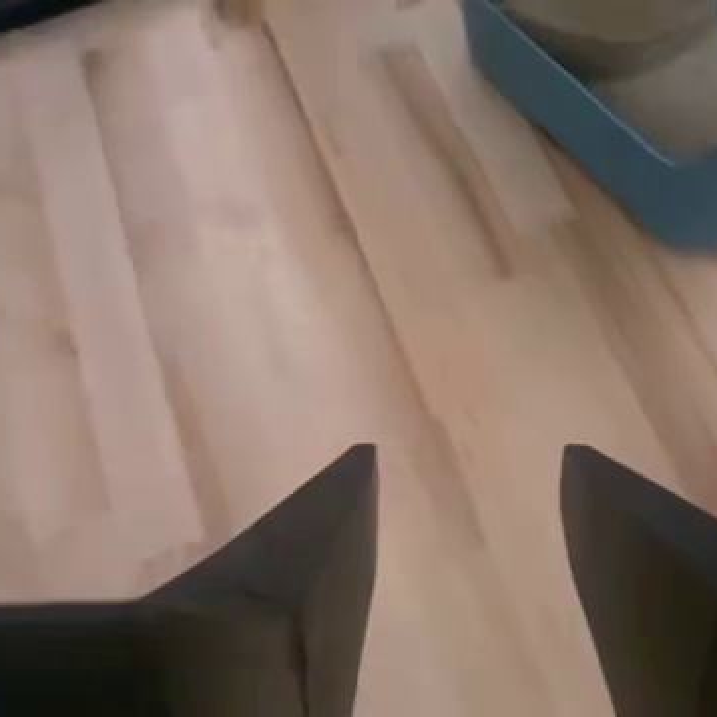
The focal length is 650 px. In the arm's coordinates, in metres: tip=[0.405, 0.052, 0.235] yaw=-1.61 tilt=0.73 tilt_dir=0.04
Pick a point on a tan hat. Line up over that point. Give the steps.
Tan hat: pixel (662, 56)
Spot straight below the gripper: (469, 568)
Offset right in the image ≈ 0.119 m
Offset up in the image ≈ 0.282 m
Image right, in the arm's axes = (cos(yaw), sin(yaw)) = (cos(-1.61), sin(-1.61)) = (-0.039, -0.999)
Image up, in the arm's axes = (-sin(yaw), cos(yaw)) = (0.999, -0.039)
Move = offset right × image right + offset up × image up = 0.119 × (-0.039, -0.999) + 0.282 × (0.999, -0.039) = (0.277, -0.130) m
New position = tip + move = (0.405, 0.052) + (0.277, -0.130) = (0.682, -0.078) m
Length of the move = √(0.277² + (-0.130)²) = 0.306 m
Lined up before moving (within 0.02 m)? 0.306 ≥ 0.02, so no
